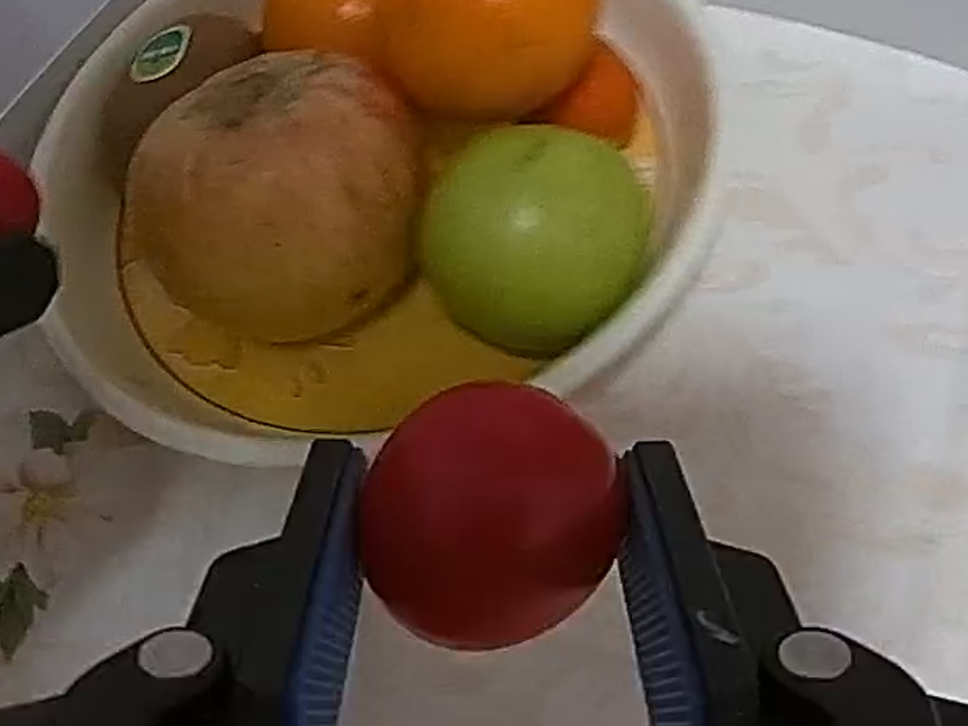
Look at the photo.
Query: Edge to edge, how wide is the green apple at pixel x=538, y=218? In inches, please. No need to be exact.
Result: I'd say 2 inches.
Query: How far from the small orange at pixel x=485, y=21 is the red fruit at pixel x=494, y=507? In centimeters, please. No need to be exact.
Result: Close to 13 centimeters.
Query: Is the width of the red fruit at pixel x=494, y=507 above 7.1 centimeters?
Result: No.
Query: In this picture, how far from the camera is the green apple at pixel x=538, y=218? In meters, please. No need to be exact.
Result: Roughly 0.20 meters from the viewpoint.
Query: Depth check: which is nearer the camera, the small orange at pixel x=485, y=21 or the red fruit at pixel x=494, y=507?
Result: The red fruit is in front.
